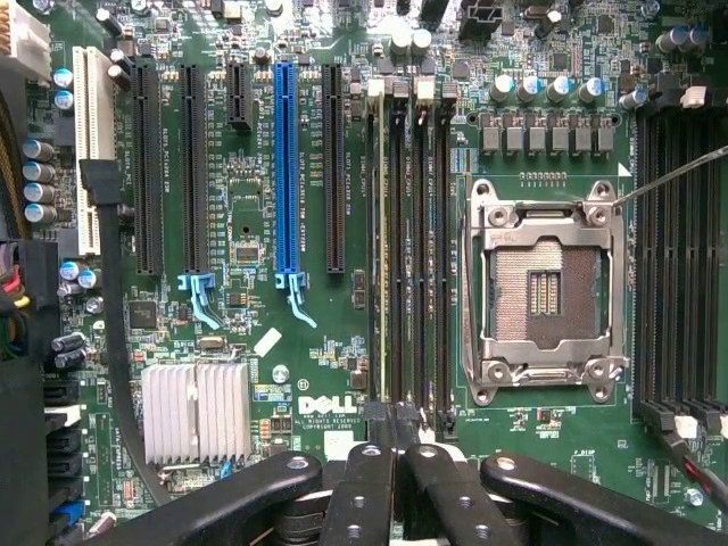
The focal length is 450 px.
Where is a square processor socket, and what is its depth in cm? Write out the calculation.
Pixel: (544, 261)
Endpoints: (542, 201), (545, 386)
Apparent size = sqrt((545 - 542)^2 + (386 - 201)^2) = 185 px
Real size ≈ 8.4 cm
Depth = focal length * real size / apparent size = 450 * 8.4 / 185 = 20.4 cm
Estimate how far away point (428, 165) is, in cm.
20.3
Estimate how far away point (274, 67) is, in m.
0.193
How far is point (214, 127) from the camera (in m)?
0.202
